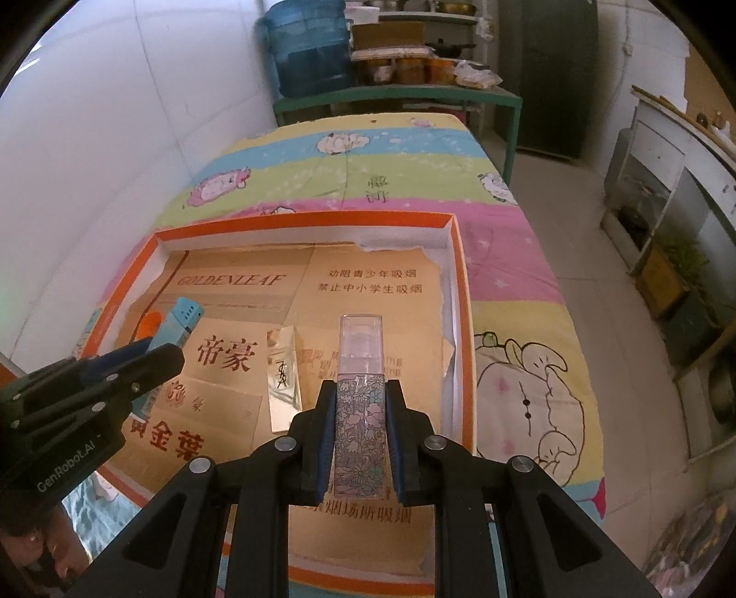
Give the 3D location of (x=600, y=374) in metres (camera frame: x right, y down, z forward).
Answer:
(0.710, 0.181, 0.618)

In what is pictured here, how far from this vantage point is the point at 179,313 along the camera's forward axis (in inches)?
5.98

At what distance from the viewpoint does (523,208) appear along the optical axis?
1.097 metres

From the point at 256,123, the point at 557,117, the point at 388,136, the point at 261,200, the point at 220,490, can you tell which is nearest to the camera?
the point at 220,490

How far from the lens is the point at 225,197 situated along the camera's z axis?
1.067 feet

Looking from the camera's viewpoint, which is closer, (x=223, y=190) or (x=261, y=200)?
(x=261, y=200)

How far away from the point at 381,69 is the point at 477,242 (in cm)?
84.2

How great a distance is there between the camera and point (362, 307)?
188 mm

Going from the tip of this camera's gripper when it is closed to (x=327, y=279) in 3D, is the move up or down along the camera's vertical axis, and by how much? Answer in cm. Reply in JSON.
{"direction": "up", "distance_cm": 6.2}

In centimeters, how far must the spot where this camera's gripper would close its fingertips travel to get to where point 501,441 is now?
8.1

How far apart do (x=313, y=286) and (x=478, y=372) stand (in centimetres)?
12.7

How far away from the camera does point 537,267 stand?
200 millimetres

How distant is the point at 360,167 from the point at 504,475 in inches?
13.65

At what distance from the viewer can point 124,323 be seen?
0.201m

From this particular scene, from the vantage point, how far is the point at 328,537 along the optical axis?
0.109 metres

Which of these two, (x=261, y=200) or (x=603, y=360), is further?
(x=603, y=360)

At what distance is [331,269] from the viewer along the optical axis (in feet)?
0.698

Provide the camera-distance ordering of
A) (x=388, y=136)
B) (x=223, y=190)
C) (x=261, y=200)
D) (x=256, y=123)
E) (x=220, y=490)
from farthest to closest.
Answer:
(x=256, y=123), (x=388, y=136), (x=223, y=190), (x=261, y=200), (x=220, y=490)

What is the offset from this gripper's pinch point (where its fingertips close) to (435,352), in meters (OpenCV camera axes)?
(0.041, -0.014, 0.033)

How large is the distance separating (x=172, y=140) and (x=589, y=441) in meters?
0.660

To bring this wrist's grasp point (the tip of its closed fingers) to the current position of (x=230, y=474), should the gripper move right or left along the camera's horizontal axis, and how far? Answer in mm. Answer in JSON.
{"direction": "left", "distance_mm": 38}

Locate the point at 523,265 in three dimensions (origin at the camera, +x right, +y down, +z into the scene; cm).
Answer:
(13.0, -4.0, 20.3)

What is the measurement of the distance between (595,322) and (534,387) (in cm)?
89.0

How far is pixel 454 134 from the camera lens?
386mm

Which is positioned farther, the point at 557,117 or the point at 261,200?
the point at 557,117

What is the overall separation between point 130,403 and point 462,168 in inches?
15.20

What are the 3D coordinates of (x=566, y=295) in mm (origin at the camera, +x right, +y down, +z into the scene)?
(697, -64, 796)
